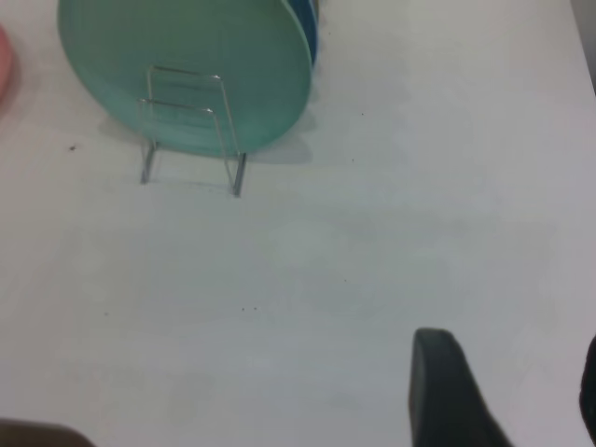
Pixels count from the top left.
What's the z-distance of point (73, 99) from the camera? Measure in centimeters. 55.8 centimeters
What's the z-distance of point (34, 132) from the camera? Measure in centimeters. 53.5 centimeters
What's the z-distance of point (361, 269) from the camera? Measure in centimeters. 48.1 centimeters
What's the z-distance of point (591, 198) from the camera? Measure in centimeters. 53.4 centimeters
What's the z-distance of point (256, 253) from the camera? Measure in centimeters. 48.2 centimeters
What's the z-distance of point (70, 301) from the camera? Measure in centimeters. 45.0 centimeters
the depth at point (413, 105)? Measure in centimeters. 58.2 centimeters
